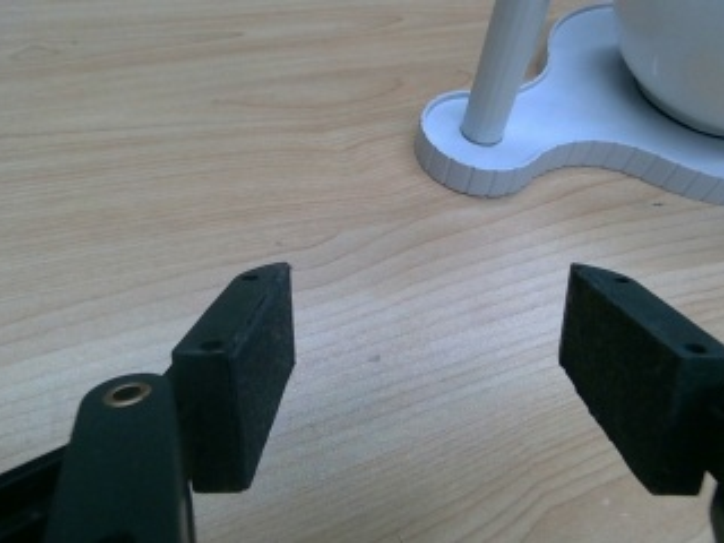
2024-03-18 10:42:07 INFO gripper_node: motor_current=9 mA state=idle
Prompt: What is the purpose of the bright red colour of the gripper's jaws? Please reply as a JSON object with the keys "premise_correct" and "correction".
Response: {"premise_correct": false, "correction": "The gripper's jaws are black, not bright red."}

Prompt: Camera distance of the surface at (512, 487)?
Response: 15.0 cm

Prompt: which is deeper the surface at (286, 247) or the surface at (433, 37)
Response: the surface at (433, 37)

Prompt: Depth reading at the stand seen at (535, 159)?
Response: 21.6 cm

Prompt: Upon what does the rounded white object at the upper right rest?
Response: On a pale grey base with a curved outline

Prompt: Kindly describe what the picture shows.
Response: The picture shows the two open jaws of a gripper above a light wood-grain surface, with a pale stand bearing an upright post and a rounded white object at the upper right.

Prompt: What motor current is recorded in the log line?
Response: 9 mA

